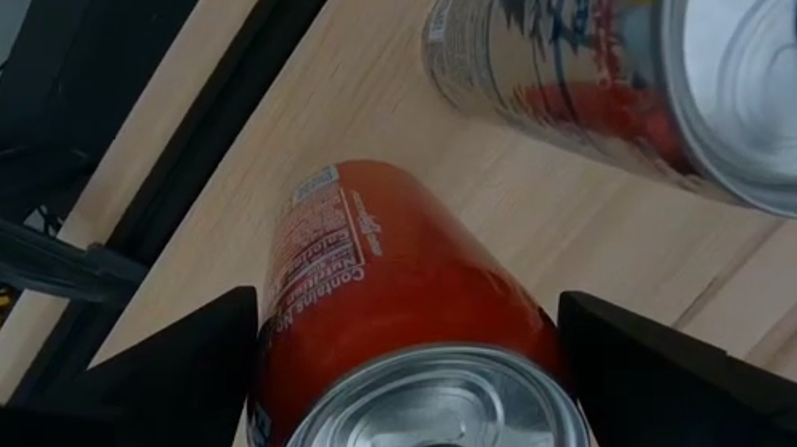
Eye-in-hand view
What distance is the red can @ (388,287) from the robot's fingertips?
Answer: About 2.6 centimeters
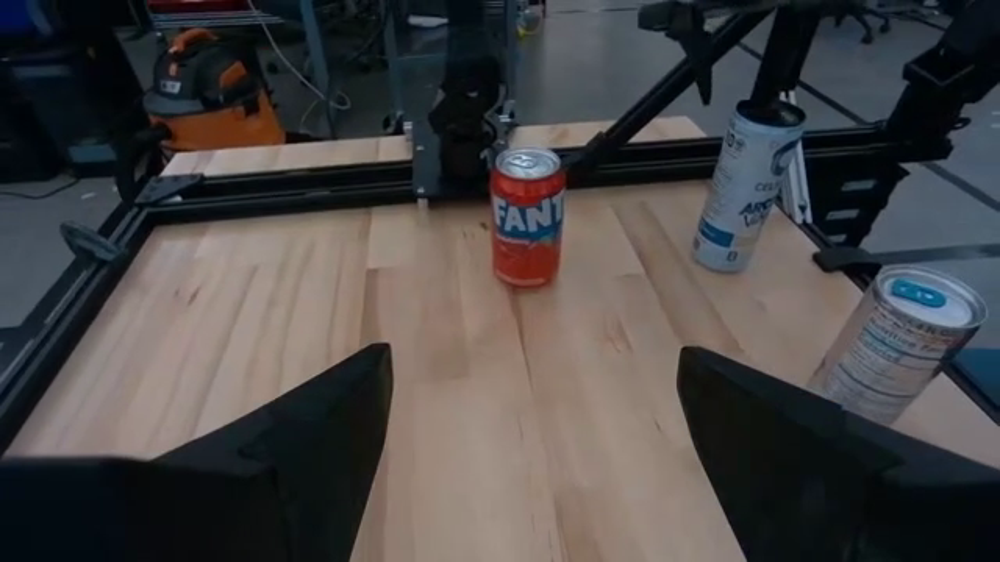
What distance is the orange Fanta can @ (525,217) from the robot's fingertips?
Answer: About 32.7 centimeters
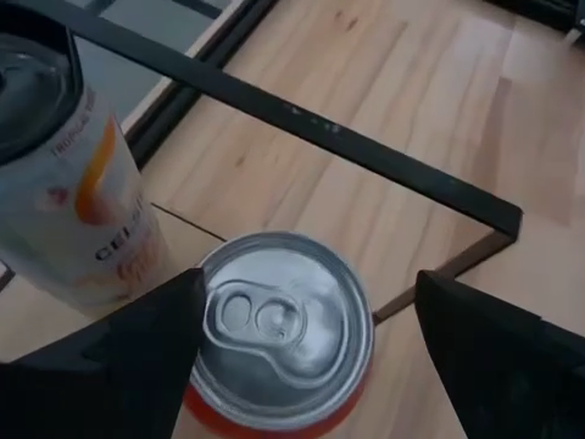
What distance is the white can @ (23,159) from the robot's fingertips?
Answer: About 7.9 centimeters
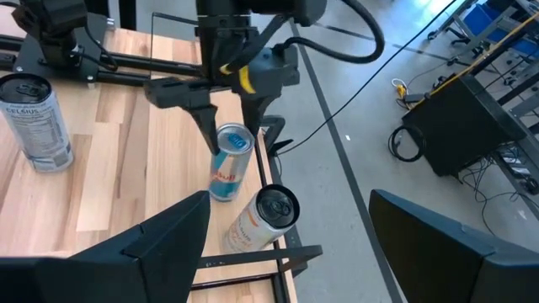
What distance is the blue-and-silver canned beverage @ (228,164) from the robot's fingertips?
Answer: About 25.4 centimeters
